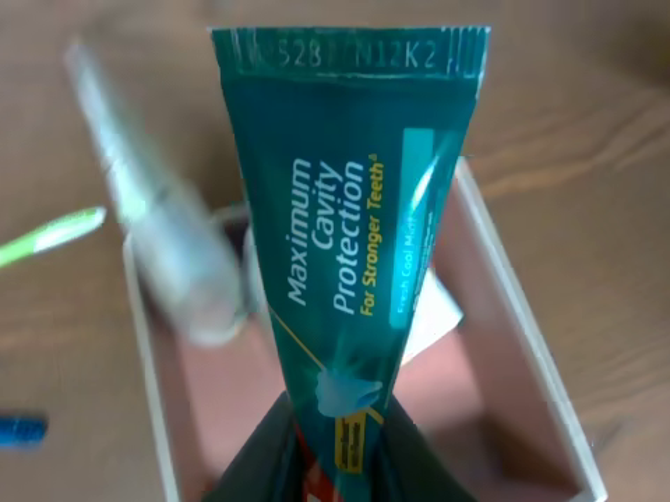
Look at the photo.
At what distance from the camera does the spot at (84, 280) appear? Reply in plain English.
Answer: Its depth is about 30.4 cm.
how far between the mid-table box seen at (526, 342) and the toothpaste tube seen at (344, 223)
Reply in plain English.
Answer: Straight line: 21.6 cm.
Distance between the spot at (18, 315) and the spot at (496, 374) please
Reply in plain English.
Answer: 31.1 cm
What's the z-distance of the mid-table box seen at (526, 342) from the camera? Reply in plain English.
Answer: 24.3 cm.
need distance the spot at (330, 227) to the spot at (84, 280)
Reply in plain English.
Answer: Straight line: 29.8 cm.
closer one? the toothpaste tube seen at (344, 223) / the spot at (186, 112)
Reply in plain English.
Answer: That would be the toothpaste tube seen at (344, 223).
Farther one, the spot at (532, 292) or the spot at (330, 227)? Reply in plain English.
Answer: That's the spot at (532, 292).
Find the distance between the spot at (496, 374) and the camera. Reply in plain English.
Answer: The camera is 28.5 cm from the spot at (496, 374).
